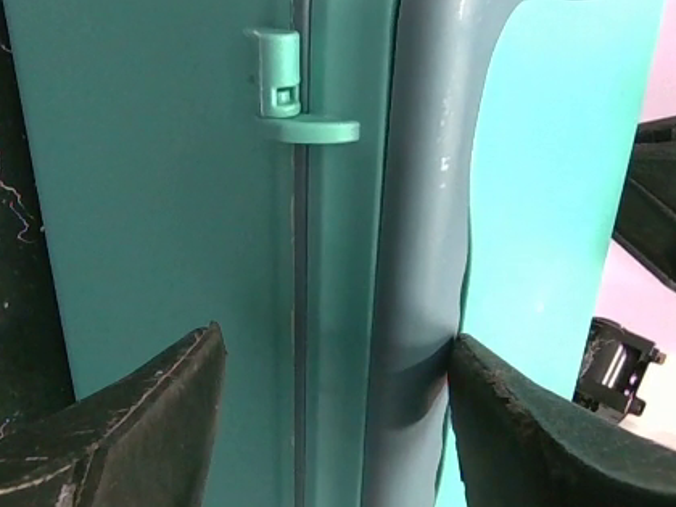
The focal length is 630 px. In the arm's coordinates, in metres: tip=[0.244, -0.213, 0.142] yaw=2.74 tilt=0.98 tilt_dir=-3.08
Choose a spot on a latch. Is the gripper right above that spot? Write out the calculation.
Latch: pixel (277, 76)
Where the gripper would land: (39, 210)
Error right in the picture ≈ -0.013 m, ignoring height (the point only appears right of the landing spot because of the viewpoint)
Error up in the picture ≈ 0.064 m
Picture right, in the arm's axes = (cos(yaw), sin(yaw)) = (cos(2.74), sin(2.74)) = (-0.920, 0.391)
Picture up, in the arm's axes = (-sin(yaw), cos(yaw)) = (-0.391, -0.920)
Move = error right × picture right + error up × picture up = -0.013 × (-0.920, 0.391) + 0.064 × (-0.391, -0.920) = (-0.013, -0.064) m
Target = tip + move = (0.244, -0.213) + (-0.013, -0.064) = (0.231, -0.277) m
Length of the move = √((-0.013)² + (-0.064)²) = 0.065 m
Lined up (within 0.02 m)? 0.065 ≥ 0.02, so no
